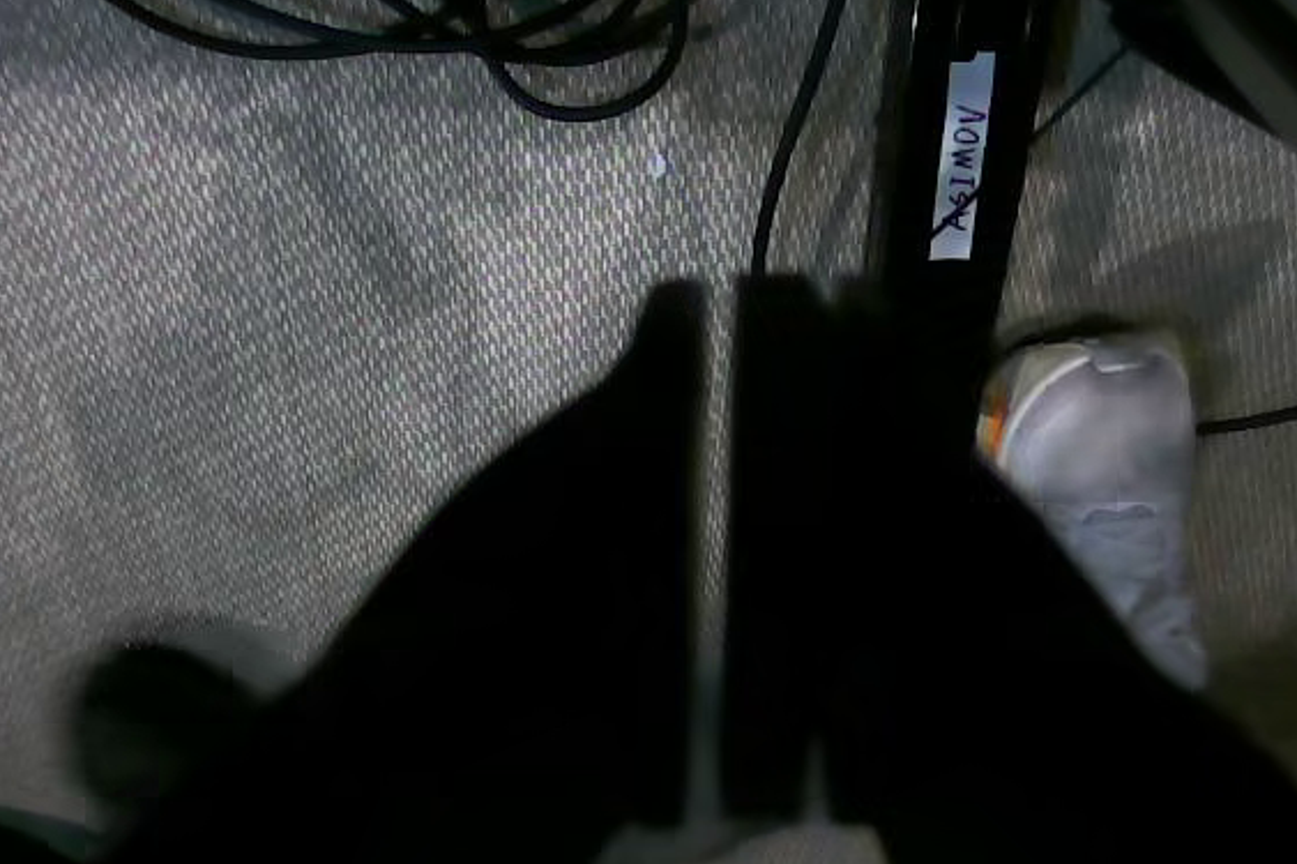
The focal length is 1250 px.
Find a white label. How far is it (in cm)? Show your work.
Location: (968, 93)
Edge pixels: (948, 259), (975, 56)
Apparent span = √((975 - 948)² + (259 - 56)²) = 205 px
Physical span ≈ 10.3 cm
Depth = focal length × physical span / apparent span = 1250 × 10.3 / 205 = 62.8 cm
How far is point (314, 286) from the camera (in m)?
0.718
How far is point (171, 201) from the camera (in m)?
0.684
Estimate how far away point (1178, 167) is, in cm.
70.3
